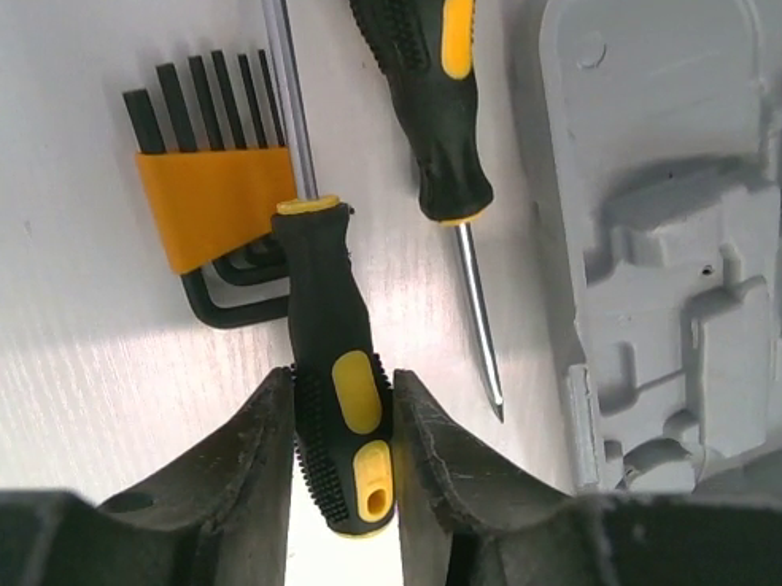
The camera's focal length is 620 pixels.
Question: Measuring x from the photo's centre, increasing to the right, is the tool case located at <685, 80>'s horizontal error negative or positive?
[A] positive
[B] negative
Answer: A

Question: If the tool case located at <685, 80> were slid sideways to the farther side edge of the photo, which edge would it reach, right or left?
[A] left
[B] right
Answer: A

